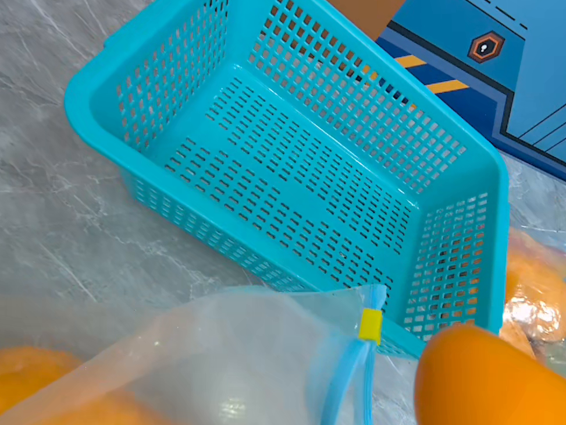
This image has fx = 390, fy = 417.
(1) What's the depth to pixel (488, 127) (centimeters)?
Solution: 62.6 centimeters.
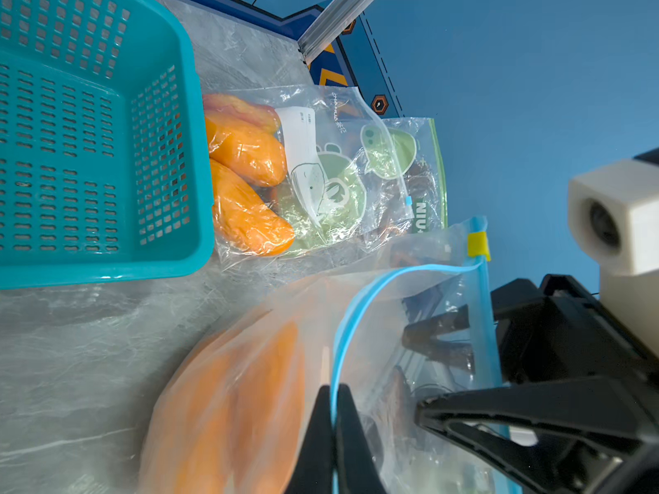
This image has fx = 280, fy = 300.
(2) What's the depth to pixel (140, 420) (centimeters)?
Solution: 27.2 centimeters.
